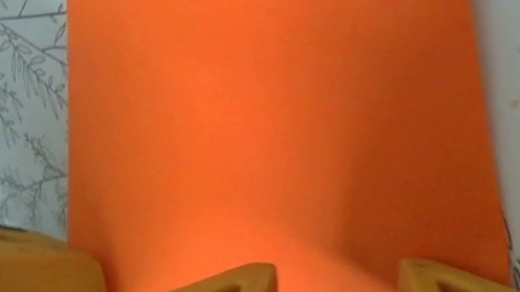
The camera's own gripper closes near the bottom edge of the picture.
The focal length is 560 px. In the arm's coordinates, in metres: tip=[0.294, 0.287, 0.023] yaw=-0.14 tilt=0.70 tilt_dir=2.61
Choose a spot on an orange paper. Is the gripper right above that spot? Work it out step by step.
Orange paper: pixel (262, 3)
Where the gripper would land: (361, 274)
Offset right in the picture ~ -0.022 m
Offset up in the picture ~ 0.046 m
Picture right, in the arm's axes = (cos(yaw), sin(yaw)) = (cos(-0.14), sin(-0.14)) = (0.990, -0.140)
Picture up, in the arm's axes = (-sin(yaw), cos(yaw)) = (0.140, 0.990)
Move = offset right * picture right + offset up * picture up = -0.022 * (0.990, -0.140) + 0.046 * (0.140, 0.990) = (-0.015, 0.049) m
Target = tip + move = (0.294, 0.287) + (-0.015, 0.049) = (0.279, 0.336) m
Distance to move = sqrt((-0.015)**2 + 0.049**2) = 0.051 m
Lined up (within 0.02 m)? 0.051 >= 0.02, so no
